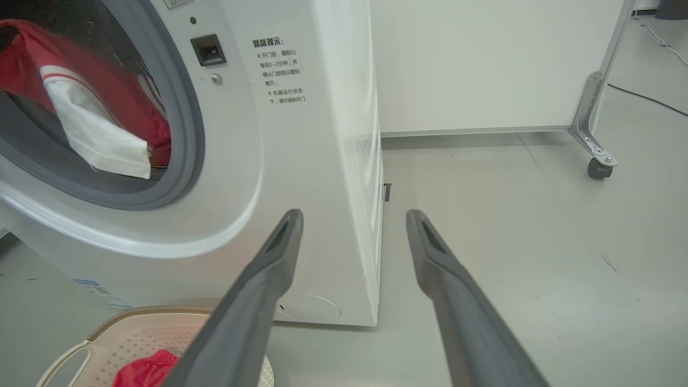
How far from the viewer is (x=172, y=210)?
311mm

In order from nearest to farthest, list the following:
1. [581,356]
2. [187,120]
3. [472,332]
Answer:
[472,332] → [187,120] → [581,356]

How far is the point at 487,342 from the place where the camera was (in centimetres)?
5.8

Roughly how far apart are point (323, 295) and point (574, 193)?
25.61 inches

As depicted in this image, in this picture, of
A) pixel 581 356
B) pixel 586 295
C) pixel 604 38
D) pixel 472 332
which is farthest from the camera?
pixel 604 38

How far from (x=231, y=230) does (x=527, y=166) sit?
77.0 cm

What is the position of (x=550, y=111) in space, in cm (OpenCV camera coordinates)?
(56.0, -28.0, 69.4)

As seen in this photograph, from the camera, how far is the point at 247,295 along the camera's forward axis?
2.74 inches

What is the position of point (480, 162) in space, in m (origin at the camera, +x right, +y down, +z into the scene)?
(0.398, -0.152, 0.759)

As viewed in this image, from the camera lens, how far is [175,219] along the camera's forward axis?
319 millimetres

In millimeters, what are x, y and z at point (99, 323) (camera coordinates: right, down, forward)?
(-503, 225, 526)

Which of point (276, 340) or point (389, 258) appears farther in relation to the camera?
point (389, 258)

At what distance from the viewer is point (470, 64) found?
64.9 cm

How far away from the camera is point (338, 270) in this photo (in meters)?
0.324

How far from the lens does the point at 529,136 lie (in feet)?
2.709

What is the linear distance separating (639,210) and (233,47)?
0.814 metres

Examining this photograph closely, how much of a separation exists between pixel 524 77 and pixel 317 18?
0.719m

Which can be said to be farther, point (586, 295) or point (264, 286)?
point (586, 295)

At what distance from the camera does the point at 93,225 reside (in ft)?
1.151

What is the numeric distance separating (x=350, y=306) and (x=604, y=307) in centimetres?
41.9

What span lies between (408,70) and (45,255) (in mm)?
833

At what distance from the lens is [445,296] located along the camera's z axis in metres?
0.073
